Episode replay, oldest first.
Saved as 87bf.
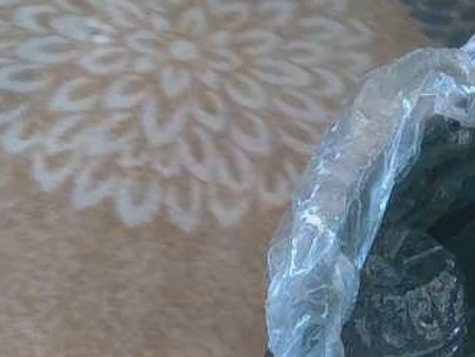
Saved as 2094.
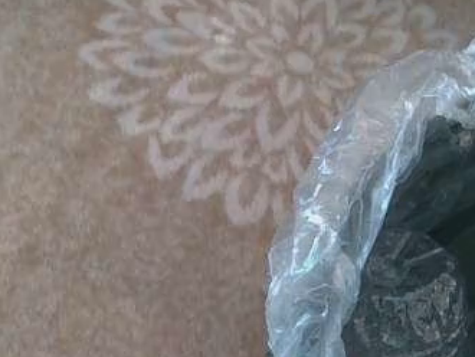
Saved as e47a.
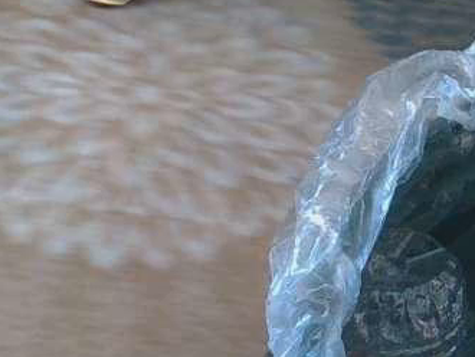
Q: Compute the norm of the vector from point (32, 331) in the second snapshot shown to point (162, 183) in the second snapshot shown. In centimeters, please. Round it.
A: 17
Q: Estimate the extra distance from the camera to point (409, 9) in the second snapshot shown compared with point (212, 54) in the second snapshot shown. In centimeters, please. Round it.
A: 12
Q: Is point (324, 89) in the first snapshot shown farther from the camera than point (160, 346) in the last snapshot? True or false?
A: true
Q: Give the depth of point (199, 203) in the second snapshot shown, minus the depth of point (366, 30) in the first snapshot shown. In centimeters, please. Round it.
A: -19
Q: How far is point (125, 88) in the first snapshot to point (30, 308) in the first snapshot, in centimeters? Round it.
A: 25
